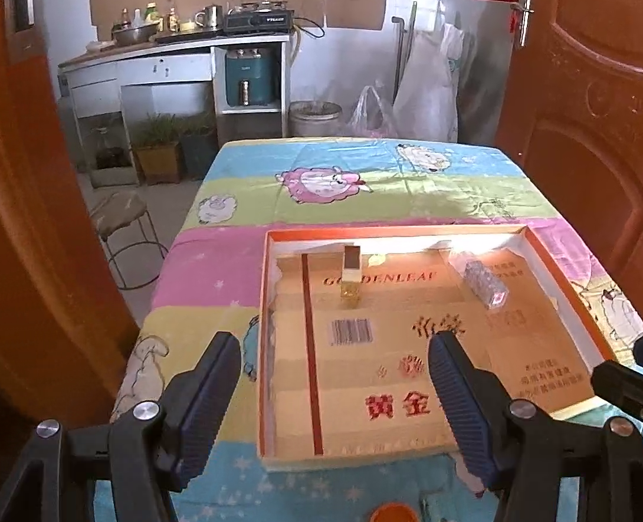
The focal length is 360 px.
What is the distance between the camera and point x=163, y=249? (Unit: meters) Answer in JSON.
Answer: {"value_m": 1.389}
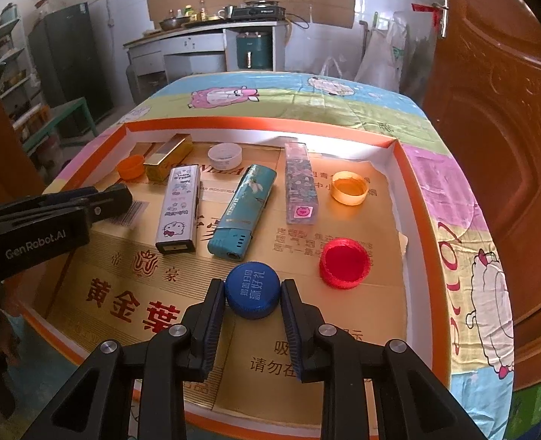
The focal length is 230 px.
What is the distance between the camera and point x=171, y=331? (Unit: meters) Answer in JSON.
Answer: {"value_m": 0.074}
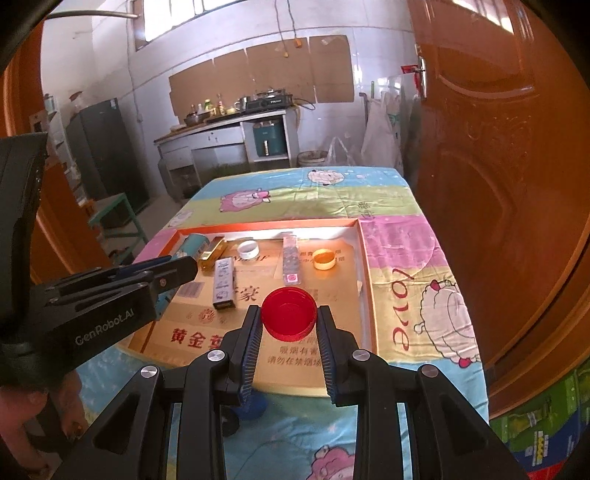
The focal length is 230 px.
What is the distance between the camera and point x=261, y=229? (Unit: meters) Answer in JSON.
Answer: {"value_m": 0.341}
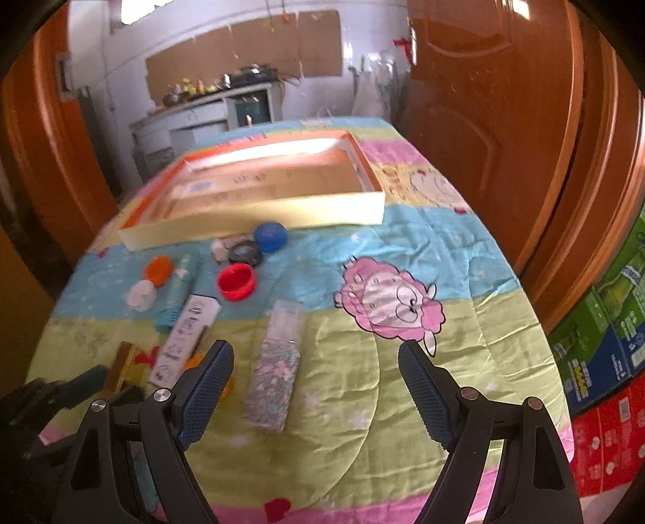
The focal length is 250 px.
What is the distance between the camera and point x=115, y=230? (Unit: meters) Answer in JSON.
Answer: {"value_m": 0.283}
